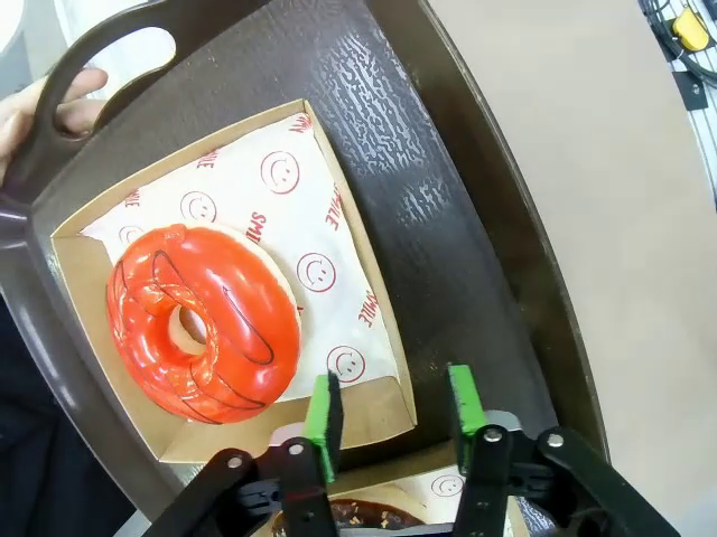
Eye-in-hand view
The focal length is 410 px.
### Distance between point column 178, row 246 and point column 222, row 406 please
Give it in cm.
Somewhere around 6.3 cm.

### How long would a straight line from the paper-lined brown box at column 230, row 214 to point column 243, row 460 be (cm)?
About 9.4 cm, straight-line.

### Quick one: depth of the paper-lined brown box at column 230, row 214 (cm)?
I'd say 15.2 cm.

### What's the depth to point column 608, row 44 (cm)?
Roughly 30.5 cm.

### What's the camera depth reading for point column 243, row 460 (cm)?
The depth is 9.7 cm.

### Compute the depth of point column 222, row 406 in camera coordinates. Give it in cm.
I'd say 14.6 cm.

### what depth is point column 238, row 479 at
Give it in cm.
I'd estimate 9.0 cm.

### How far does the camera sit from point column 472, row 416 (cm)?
11.0 cm.

